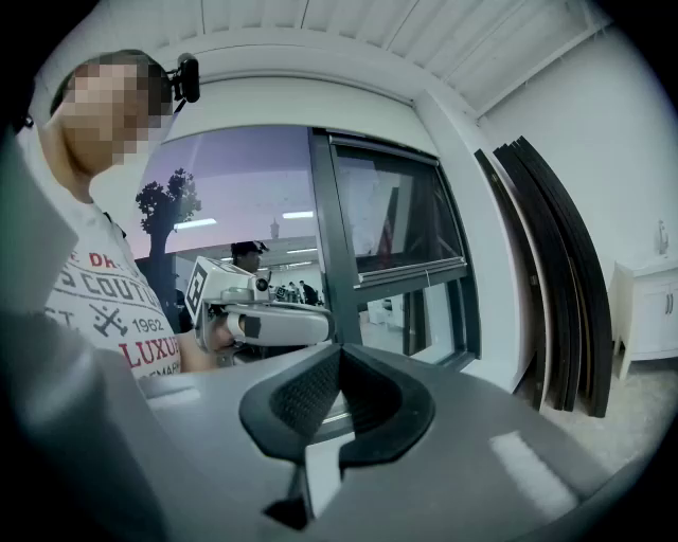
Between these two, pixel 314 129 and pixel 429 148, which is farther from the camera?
pixel 429 148

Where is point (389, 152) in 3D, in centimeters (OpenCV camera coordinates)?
(28.5, -70.2, 83.2)

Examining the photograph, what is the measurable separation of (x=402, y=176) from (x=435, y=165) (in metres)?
0.374

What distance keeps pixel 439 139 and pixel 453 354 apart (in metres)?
1.621

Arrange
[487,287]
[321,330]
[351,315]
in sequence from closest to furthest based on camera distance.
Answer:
[321,330] < [351,315] < [487,287]

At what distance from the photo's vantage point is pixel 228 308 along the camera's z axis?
0.136 meters

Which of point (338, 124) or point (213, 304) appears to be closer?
point (213, 304)

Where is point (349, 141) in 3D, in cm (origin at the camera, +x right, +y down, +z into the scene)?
(3.5, -67.9, 72.5)

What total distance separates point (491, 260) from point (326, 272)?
964 millimetres

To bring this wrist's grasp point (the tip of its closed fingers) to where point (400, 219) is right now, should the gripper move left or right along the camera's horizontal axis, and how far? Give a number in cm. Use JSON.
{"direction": "right", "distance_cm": 33.0}

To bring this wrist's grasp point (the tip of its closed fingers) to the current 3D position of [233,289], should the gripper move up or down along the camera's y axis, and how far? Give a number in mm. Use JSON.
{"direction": "up", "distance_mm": 29}

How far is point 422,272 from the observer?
76.5 centimetres

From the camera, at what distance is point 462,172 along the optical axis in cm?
82.9

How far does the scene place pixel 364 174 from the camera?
79.9 centimetres

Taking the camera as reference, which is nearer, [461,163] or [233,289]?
[233,289]

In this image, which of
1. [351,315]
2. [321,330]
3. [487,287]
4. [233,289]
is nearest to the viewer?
[321,330]

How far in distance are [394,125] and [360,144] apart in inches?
14.67

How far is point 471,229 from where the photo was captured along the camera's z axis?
85.6 cm

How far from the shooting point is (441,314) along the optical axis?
1122 millimetres

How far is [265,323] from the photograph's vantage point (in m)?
0.122

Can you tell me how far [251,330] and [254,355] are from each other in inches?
2.32

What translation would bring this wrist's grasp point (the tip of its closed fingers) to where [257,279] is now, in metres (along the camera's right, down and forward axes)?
(-0.100, -0.038, 0.083)

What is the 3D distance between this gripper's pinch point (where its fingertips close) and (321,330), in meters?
0.018

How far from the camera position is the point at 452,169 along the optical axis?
89.1cm

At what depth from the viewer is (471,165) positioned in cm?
75.3

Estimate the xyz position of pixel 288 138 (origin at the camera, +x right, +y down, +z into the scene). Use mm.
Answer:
(-293, -710, 708)

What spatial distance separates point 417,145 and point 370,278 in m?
0.984
